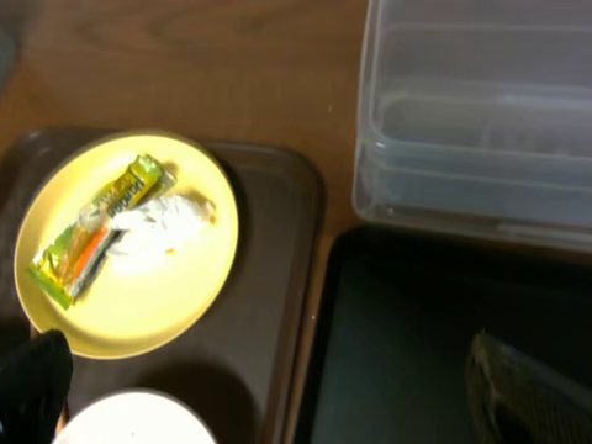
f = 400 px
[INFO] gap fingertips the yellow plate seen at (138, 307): 237 millimeters.
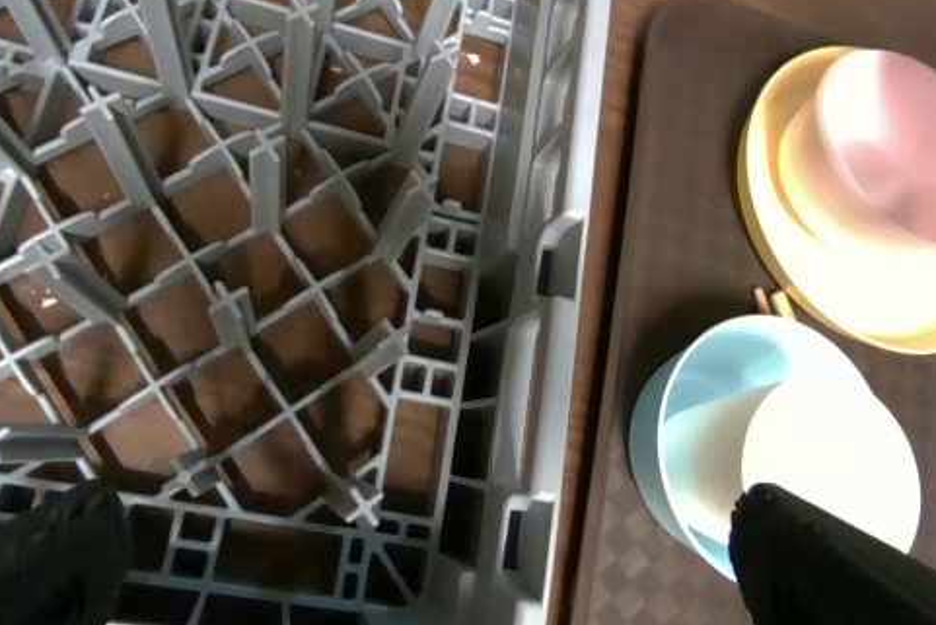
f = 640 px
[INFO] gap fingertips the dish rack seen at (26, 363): 227 millimeters.
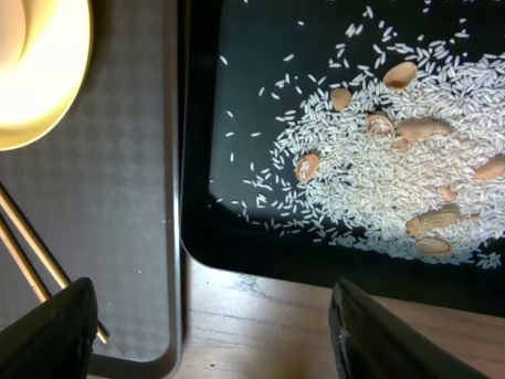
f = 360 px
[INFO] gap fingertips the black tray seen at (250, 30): 183 millimeters.
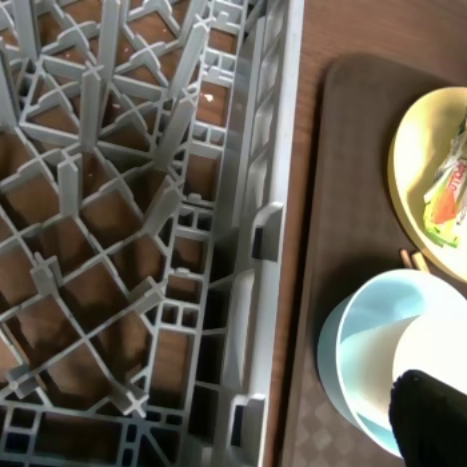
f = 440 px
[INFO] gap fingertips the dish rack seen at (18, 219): 225 millimeters.
